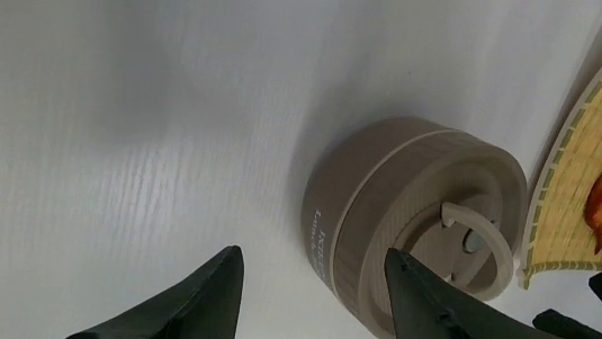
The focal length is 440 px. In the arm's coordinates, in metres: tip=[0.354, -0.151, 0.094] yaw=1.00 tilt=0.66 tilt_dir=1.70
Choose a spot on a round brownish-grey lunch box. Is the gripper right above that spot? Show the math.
Round brownish-grey lunch box: pixel (414, 185)
Going straight down, the gripper lands at: (232, 175)
Gap right in the picture ≈ 0.061 m
Gap up in the picture ≈ 0.005 m, ignoring height (the point only appears below the landing spot because of the viewpoint)
Picture right, in the arm's axes = (cos(yaw), sin(yaw)) = (cos(1.00), sin(1.00)) = (0.540, 0.841)
Picture up, in the arm's axes = (-sin(yaw), cos(yaw)) = (-0.841, 0.540)
Move = gap right × picture right + gap up × picture up = 0.061 × (0.540, 0.841) + 0.005 × (-0.841, 0.540) = (0.029, 0.054) m
Target = tip + move = (0.354, -0.151) + (0.029, 0.054) = (0.383, -0.097) m
Length of the move = √(0.029² + 0.054²) = 0.061 m
Lined up (within 0.02 m)? 0.061 ≥ 0.02, so no
